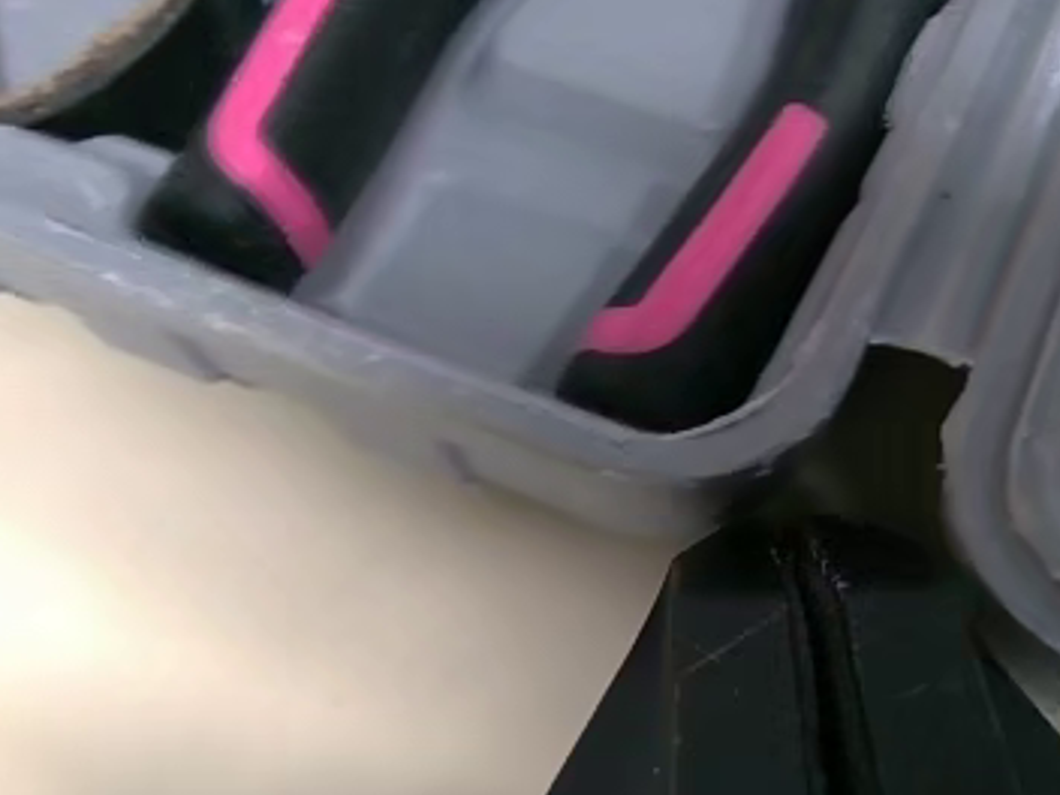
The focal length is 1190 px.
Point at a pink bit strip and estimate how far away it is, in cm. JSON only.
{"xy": [633, 329], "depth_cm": 9.1}
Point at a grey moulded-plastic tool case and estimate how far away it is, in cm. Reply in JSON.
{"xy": [989, 257], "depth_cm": 8.6}
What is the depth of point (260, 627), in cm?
9.9
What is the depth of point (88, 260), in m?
0.093
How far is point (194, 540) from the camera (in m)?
0.101
